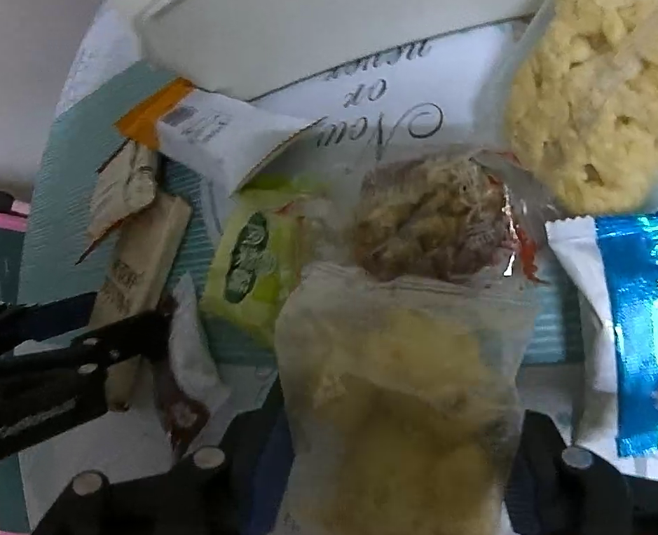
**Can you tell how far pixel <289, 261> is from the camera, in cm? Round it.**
approximately 16 cm

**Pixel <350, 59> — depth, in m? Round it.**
approximately 0.18 m

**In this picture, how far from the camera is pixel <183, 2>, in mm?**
approximately 131 mm

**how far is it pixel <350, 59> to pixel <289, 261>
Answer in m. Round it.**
approximately 0.09 m

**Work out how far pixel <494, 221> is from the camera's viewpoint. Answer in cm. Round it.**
approximately 11 cm

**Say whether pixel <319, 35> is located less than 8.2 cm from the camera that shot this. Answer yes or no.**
no

